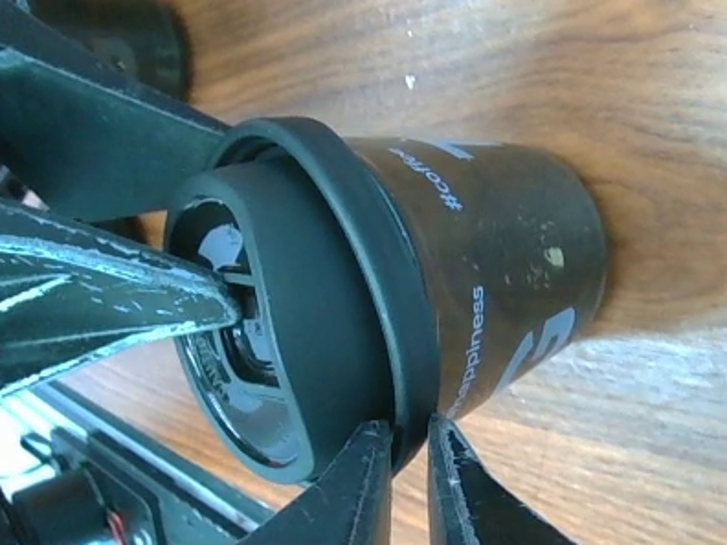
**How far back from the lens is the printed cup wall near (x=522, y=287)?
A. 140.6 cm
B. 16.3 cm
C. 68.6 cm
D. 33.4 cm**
B. 16.3 cm

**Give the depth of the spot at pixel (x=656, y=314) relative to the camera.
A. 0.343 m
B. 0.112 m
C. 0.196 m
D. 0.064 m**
C. 0.196 m

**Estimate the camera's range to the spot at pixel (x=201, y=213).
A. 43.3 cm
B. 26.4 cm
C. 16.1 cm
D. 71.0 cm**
C. 16.1 cm

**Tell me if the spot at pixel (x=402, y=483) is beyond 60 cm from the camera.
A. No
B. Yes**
A. No

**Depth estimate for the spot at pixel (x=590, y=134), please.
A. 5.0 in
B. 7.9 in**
B. 7.9 in

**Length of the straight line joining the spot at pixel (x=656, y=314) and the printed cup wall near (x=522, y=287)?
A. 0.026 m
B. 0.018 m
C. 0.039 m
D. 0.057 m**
D. 0.057 m

